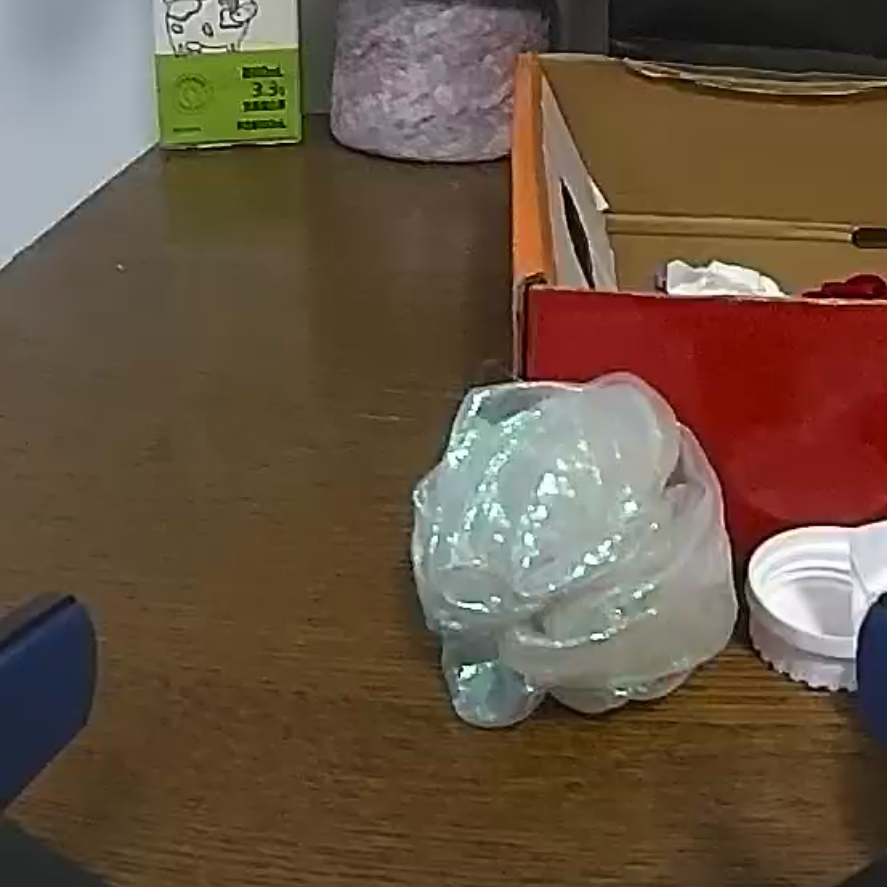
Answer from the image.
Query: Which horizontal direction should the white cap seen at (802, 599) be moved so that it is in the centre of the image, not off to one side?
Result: left
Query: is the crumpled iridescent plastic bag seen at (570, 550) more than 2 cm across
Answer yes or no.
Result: yes
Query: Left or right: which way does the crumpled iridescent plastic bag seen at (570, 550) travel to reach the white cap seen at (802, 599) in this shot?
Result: right
